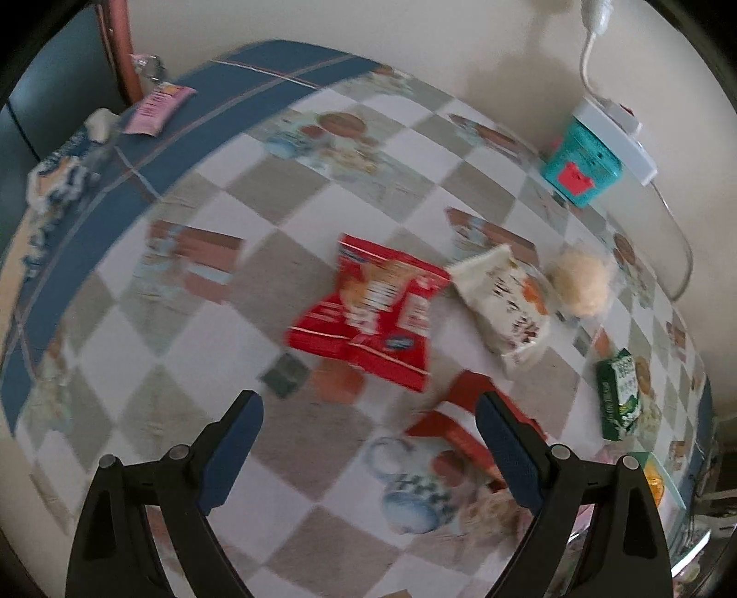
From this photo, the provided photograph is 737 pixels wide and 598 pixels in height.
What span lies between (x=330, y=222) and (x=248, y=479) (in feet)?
0.583

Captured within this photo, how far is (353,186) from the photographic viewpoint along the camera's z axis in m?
0.208

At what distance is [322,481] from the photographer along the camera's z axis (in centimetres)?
14.2

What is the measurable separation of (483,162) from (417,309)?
0.219 metres

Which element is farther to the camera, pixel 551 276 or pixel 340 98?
pixel 340 98

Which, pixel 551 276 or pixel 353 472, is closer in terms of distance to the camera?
pixel 353 472

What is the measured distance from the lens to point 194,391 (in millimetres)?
145

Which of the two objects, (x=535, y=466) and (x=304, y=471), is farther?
(x=304, y=471)

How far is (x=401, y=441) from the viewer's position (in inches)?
6.12

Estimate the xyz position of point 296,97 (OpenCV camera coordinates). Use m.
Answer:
(-0.081, -0.249, 0.244)

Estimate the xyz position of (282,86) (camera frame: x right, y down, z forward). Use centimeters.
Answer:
(-10.5, -28.5, 25.2)

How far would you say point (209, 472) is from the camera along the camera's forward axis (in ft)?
0.203

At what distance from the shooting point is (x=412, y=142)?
0.784 feet

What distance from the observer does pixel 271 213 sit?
7.48 inches

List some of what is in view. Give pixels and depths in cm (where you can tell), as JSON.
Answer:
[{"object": "green packet", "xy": [620, 398]}, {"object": "patterned bag", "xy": [60, 177]}, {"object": "white packet", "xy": [505, 297], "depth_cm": 17.6}, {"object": "small pink packet", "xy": [159, 106]}, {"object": "round bun", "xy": [581, 281], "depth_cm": 17.6}, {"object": "red chip bag", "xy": [373, 318], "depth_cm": 13.6}]

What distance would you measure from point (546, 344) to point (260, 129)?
314mm

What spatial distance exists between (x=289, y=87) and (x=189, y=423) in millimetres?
363

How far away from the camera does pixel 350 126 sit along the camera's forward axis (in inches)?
9.24
